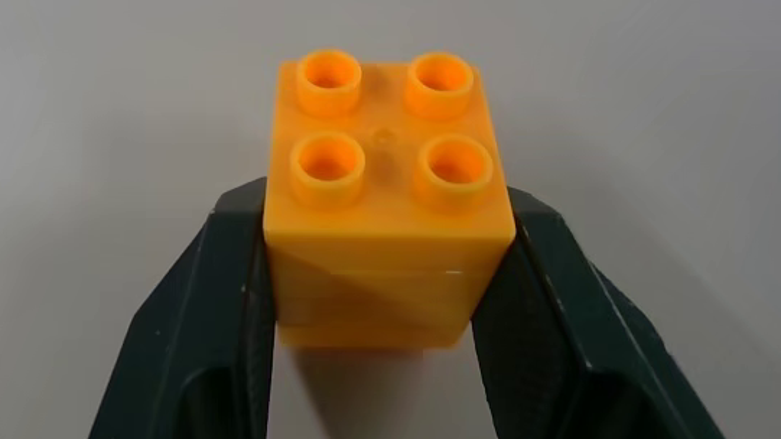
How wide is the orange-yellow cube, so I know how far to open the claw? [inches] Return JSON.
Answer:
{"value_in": 1.2}
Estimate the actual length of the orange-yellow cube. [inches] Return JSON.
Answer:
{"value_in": 1.7}
